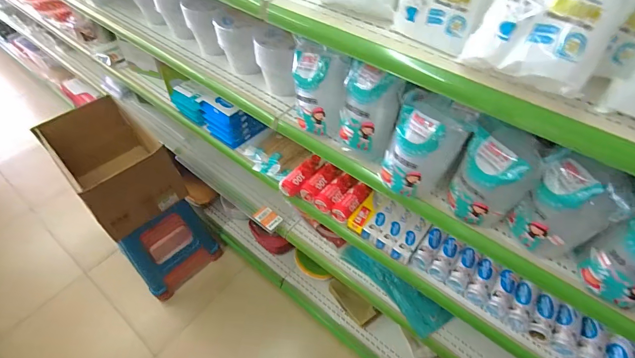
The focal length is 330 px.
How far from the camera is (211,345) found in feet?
6.32

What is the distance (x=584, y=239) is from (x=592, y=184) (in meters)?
0.13

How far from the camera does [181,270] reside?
5.923 feet

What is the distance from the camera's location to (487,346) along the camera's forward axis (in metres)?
1.10

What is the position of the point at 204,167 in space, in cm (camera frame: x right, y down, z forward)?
(-58.3, -6.1, 169.1)

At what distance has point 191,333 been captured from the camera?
1.90 metres

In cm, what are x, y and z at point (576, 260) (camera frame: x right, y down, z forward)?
(49.0, 15.3, 62.3)

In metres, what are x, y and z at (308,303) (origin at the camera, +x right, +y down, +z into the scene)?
(-0.048, 0.631, 1.666)

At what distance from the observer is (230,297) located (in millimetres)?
1963

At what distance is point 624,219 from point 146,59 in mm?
1737

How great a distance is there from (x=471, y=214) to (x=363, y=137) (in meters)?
0.26

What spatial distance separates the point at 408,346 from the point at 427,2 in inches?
53.36

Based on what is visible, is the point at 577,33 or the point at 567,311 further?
the point at 567,311

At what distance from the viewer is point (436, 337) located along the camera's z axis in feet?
3.61

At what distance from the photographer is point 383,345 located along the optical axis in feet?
4.82

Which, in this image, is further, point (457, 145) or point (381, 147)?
point (381, 147)

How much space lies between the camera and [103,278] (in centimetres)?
186.5

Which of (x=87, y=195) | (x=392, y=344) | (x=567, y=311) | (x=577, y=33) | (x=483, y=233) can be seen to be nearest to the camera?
(x=577, y=33)

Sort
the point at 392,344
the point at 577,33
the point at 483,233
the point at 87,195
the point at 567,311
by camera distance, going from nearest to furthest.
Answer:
the point at 577,33 → the point at 483,233 → the point at 567,311 → the point at 87,195 → the point at 392,344

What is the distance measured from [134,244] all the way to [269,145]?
82.9cm

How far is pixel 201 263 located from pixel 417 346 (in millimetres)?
1208

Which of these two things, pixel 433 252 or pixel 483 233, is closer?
pixel 483 233

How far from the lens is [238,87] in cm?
97.1
